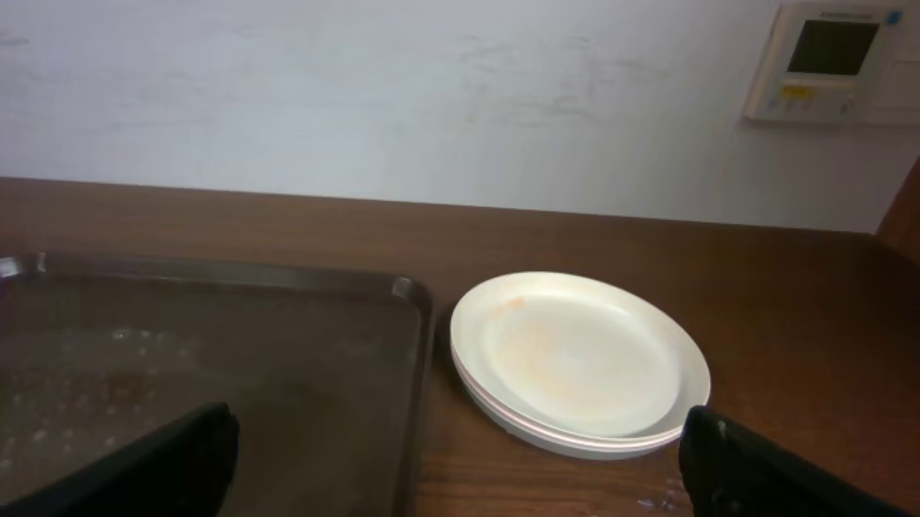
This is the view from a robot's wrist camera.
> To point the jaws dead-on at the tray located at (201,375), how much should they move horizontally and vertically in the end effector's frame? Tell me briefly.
Move the gripper 7.1 inches left and 5.6 inches down.
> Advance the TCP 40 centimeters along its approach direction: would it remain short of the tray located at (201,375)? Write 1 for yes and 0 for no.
0
